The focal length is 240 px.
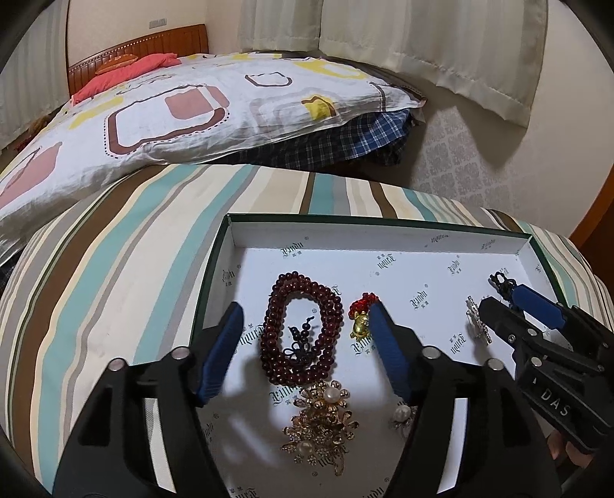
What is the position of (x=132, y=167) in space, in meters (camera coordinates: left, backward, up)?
(0.270, -0.276, 0.124)

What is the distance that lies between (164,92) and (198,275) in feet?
1.69

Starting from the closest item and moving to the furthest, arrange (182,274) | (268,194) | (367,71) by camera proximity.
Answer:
(182,274), (268,194), (367,71)

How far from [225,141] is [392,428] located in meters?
0.45

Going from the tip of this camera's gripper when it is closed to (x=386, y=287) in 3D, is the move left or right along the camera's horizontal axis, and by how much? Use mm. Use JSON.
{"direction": "right", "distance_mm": 60}

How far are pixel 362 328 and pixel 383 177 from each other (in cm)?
98.0

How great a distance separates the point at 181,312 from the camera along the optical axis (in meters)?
0.14

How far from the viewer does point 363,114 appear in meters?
0.57

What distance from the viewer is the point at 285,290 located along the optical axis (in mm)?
156

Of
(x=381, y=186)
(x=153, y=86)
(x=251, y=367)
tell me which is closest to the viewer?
(x=251, y=367)

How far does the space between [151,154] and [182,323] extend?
0.30 m

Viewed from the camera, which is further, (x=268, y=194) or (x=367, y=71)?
(x=367, y=71)

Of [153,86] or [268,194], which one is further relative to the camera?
[153,86]

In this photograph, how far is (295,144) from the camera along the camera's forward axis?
50.2cm

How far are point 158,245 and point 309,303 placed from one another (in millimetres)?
139

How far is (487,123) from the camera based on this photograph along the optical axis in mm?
511

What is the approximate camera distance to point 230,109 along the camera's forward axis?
1.300 ft

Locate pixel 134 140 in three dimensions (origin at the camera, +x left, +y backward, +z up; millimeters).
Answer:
(295, -292, 183)

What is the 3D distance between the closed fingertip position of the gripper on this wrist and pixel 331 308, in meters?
0.03

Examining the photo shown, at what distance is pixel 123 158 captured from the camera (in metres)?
0.27

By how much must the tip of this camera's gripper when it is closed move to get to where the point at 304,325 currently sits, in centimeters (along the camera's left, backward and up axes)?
(0.2, -1.3, -1.4)

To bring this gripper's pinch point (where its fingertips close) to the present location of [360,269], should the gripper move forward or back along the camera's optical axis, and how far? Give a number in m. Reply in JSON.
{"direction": "forward", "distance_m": 0.049}

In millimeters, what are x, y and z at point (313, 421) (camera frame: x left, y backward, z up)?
(-3, -99, -92)

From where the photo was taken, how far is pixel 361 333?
5.61 inches

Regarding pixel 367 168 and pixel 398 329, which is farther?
pixel 367 168

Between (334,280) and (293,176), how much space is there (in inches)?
6.73

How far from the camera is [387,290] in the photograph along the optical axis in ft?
0.55
